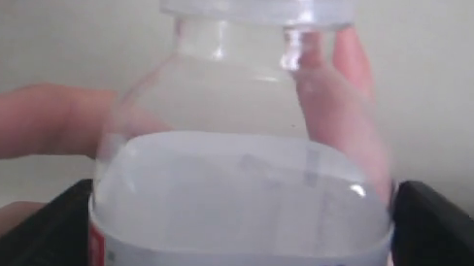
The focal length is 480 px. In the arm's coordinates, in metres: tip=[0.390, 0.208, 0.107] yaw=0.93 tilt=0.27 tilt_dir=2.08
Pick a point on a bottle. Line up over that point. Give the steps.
Bottle: pixel (239, 219)
Where the gripper would land: (256, 216)
Gap right in the image ≈ -0.008 m
Gap up in the image ≈ 0.012 m
Image right, in the arm's axes = (cos(yaw), sin(yaw)) = (cos(0.93), sin(0.93)) = (0.598, 0.802)
Image up, in the arm's axes = (-sin(yaw), cos(yaw)) = (-0.802, 0.598)
Move = gap right × image right + gap up × image up = -0.008 × (0.598, 0.802) + 0.012 × (-0.802, 0.598) = (-0.014, 0.001) m
New position = tip + move = (0.390, 0.208) + (-0.014, 0.001) = (0.376, 0.209) m
Distance to move = √((-0.014)² + 0.001²) = 0.014 m
Already lined up (within 0.02 m)? 0.014 < 0.02, so yes
